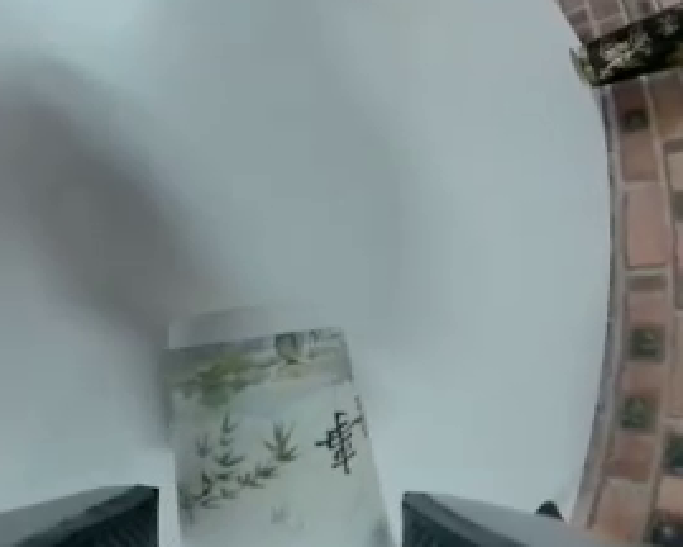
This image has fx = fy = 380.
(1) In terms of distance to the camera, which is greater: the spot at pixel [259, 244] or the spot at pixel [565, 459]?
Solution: spot at pixel [565, 459]
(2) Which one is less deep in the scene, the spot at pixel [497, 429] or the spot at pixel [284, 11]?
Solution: spot at pixel [284, 11]
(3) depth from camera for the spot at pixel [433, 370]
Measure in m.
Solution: 0.214
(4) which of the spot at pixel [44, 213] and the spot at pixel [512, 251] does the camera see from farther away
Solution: spot at pixel [512, 251]
